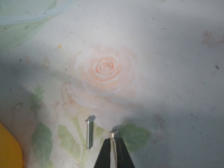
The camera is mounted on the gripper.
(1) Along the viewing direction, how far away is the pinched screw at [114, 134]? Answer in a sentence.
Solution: From the lens, the pinched screw at [114, 134] is about 0.117 meters away.
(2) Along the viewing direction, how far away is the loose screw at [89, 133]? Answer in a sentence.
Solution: From the lens, the loose screw at [89, 133] is about 0.122 meters away.
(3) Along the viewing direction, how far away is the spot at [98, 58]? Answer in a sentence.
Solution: From the lens, the spot at [98, 58] is about 0.150 meters away.
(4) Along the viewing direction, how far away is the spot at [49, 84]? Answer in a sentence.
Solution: From the lens, the spot at [49, 84] is about 0.149 meters away.
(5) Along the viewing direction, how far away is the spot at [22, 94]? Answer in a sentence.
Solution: From the lens, the spot at [22, 94] is about 0.151 meters away.
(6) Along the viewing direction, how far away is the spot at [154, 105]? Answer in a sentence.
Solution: From the lens, the spot at [154, 105] is about 0.123 meters away.
